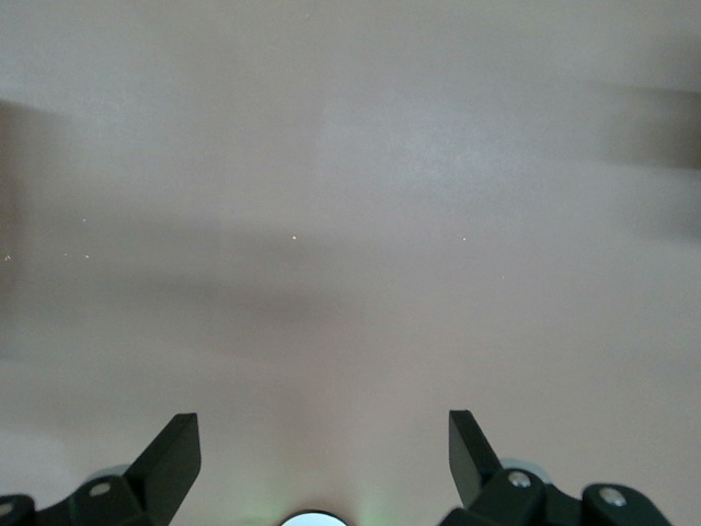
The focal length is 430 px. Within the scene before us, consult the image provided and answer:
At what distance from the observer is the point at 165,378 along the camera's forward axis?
674 millimetres

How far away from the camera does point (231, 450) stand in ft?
2.284

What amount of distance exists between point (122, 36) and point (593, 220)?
706 millimetres

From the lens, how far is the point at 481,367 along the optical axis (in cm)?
65.3

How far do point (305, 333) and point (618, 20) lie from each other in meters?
0.608

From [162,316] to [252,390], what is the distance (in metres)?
0.182

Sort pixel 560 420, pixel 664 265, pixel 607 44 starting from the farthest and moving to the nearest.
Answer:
pixel 560 420
pixel 664 265
pixel 607 44

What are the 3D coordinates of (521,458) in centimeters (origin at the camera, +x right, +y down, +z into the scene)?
(27.3, 31.4, 68.2)

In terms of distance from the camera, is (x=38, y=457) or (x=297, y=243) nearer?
(x=297, y=243)

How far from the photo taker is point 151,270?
638mm

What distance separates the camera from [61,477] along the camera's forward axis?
717 millimetres

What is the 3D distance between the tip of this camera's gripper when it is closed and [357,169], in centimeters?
47.8

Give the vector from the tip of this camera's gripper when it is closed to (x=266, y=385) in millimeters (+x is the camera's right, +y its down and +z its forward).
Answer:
(-126, 131, 506)

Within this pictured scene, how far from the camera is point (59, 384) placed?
681 millimetres

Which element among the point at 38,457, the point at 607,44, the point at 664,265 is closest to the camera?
the point at 607,44

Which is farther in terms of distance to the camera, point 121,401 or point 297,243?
point 121,401

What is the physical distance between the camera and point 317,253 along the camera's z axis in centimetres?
62.6

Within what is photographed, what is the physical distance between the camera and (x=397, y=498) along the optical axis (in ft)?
2.309

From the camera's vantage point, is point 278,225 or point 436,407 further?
point 436,407

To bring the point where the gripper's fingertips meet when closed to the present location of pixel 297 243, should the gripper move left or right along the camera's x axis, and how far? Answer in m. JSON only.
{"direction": "left", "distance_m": 0.071}

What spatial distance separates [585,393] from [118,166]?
2.568 feet

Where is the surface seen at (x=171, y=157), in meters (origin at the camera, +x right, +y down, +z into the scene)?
(-0.260, -0.154, 0.605)

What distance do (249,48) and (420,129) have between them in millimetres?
258

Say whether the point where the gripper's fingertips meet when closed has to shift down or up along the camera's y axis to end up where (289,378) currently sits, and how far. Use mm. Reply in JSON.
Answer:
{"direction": "down", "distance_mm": 119}

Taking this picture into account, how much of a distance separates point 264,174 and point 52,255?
0.352 m

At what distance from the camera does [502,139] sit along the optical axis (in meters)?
0.586

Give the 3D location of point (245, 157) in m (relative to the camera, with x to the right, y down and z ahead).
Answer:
(-0.152, -0.153, 0.602)
